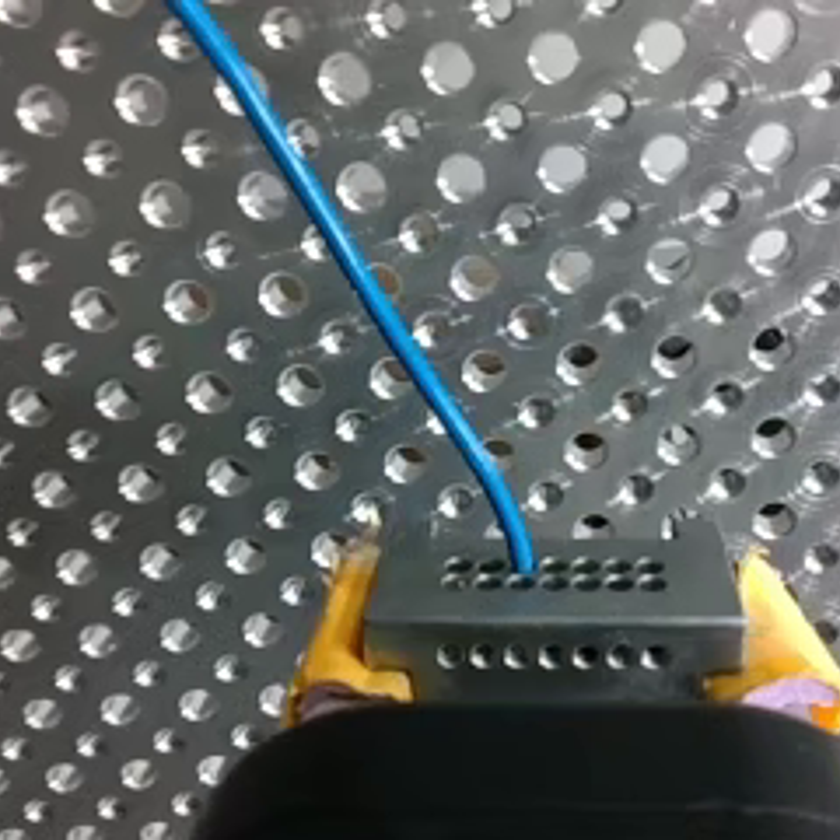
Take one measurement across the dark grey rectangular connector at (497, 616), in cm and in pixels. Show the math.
True size ≈ 4.4 cm
Opposite edges: (364, 621), (739, 609)
Size in the image = sqrt((739 - 364)^2 + (621 - 609)^2) = 375 px
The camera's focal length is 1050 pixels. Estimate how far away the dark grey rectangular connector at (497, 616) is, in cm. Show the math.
Depth = focal length * true size / size in the image = 1050 * 4.4 / 375 = 12.3 cm
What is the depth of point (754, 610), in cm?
13.1
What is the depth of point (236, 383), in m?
0.227
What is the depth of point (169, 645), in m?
0.255
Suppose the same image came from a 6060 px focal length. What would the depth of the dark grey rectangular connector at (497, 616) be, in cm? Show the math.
Depth = focal length * true size / size in the image = 6060 * 4.4 / 375 = 71.1 cm
